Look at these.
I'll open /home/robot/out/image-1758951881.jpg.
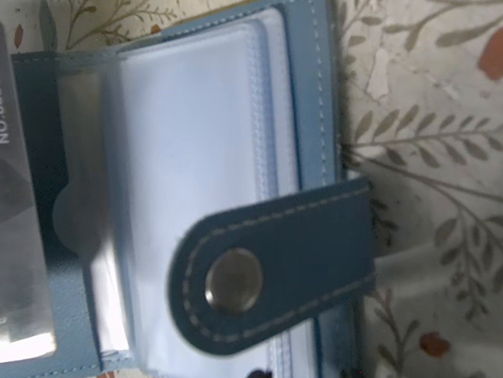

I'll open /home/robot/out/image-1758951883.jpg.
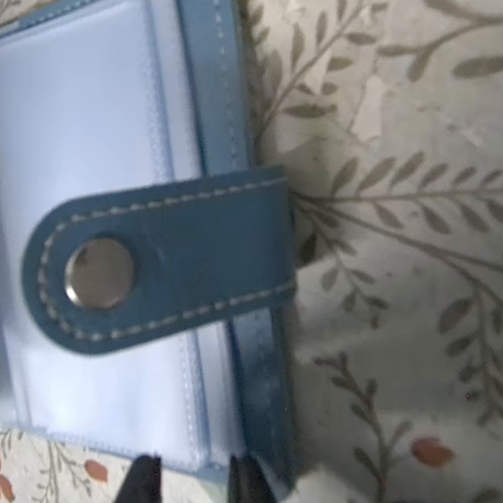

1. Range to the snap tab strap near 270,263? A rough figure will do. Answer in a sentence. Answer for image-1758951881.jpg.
The snap tab strap near 270,263 is at a depth of 3in.
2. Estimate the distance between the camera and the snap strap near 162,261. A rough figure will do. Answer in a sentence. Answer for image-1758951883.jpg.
Along the camera's viewing axis, the snap strap near 162,261 is 3in out.
